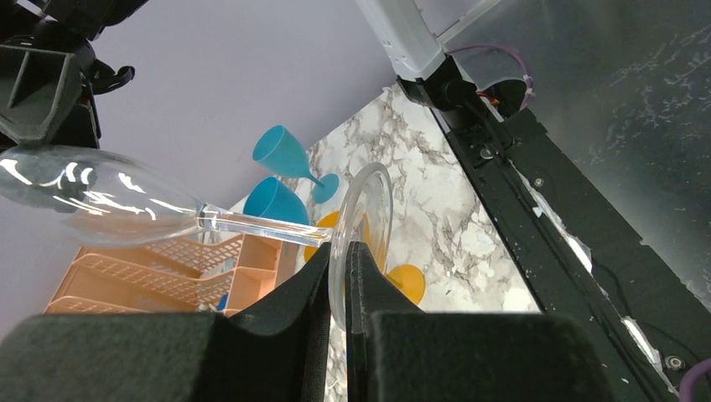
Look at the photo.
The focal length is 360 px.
[INFO] distance camera to the spot at pixel column 573, row 28: 58.3 centimetres
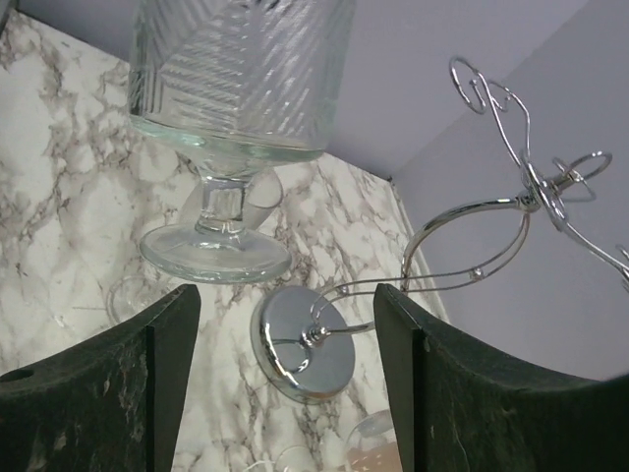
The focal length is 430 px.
[INFO] distance camera to the spot at pixel column 125, row 118: 54.6 centimetres
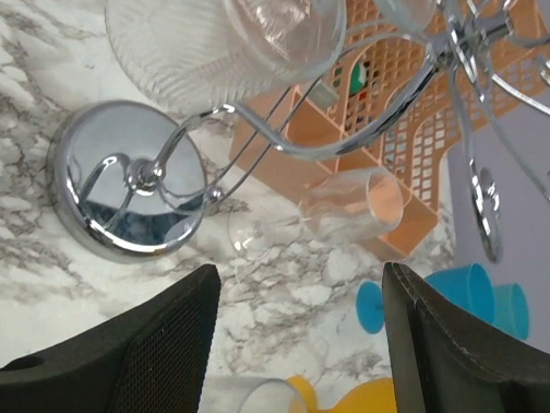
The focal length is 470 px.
[INFO] distance camera to the spot at pixel column 274, row 166: 52.9 centimetres
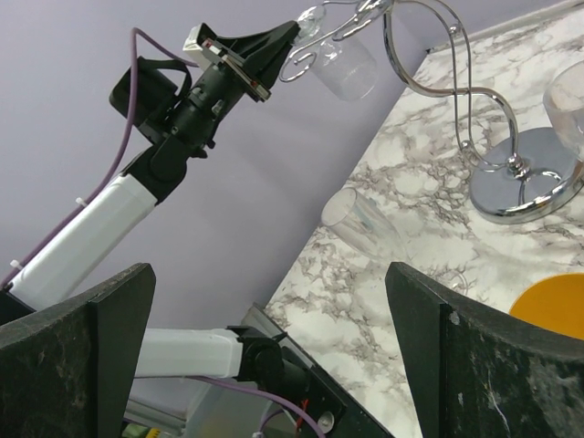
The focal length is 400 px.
[INFO] distance camera to the spot at pixel column 367, row 154: 88.5 centimetres
